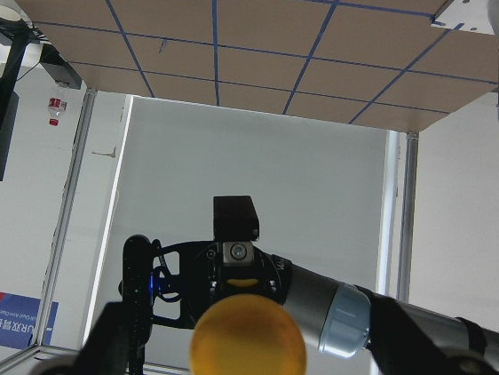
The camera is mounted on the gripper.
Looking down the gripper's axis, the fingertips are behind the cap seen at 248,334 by 0.06 meters.
